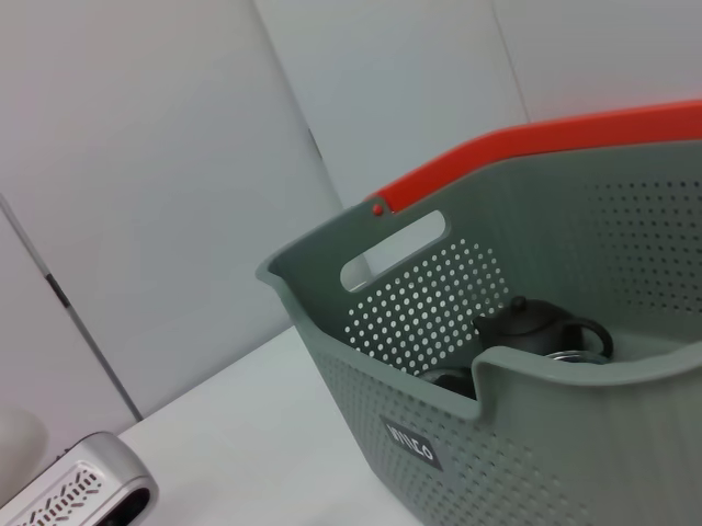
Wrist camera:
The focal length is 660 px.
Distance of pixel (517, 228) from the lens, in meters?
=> 0.598m
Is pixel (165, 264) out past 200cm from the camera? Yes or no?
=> no
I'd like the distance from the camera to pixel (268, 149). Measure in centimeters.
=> 89.2cm
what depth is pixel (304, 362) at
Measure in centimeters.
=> 80.3cm
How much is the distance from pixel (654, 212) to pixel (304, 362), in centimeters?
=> 45.0cm
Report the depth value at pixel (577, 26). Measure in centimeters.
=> 49.0cm
